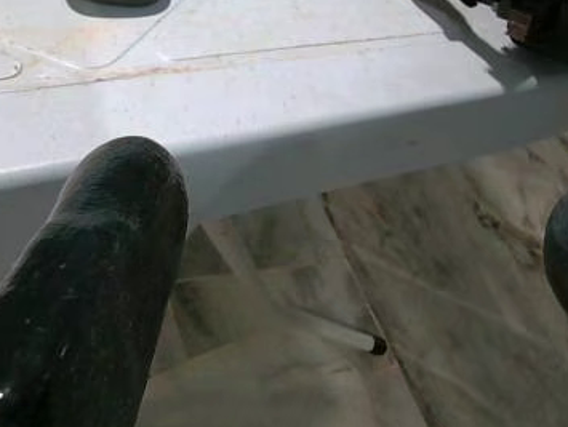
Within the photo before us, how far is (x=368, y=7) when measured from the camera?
232mm

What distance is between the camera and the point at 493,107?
0.749 ft

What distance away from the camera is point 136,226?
80mm

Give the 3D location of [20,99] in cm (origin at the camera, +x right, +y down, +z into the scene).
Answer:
(-6.6, -2.9, 16.5)

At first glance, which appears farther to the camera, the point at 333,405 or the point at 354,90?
the point at 333,405

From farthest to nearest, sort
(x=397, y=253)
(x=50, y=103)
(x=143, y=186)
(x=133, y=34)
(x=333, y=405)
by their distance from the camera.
(x=397, y=253), (x=333, y=405), (x=133, y=34), (x=50, y=103), (x=143, y=186)

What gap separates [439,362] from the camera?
38.71 inches

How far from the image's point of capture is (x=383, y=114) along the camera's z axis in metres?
0.206

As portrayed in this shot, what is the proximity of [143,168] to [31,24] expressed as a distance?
0.113 metres

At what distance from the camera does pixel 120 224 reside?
0.077 m

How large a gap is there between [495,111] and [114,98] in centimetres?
13.5

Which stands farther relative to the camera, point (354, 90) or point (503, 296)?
point (503, 296)

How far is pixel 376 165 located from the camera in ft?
0.736

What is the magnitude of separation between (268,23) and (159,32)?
0.126 feet

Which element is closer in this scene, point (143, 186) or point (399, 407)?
point (143, 186)

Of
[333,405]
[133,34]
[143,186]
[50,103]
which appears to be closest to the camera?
[143,186]

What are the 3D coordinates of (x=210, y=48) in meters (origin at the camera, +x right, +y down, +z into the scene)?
(-0.023, -0.051, 0.198)

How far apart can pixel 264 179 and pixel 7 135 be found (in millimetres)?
75

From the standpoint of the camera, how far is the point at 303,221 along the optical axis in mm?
1057

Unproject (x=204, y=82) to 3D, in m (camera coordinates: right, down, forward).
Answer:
(-0.023, -0.039, 0.189)

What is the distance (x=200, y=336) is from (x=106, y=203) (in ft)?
2.816

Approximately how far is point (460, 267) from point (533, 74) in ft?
2.951

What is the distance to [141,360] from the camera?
8.4 centimetres
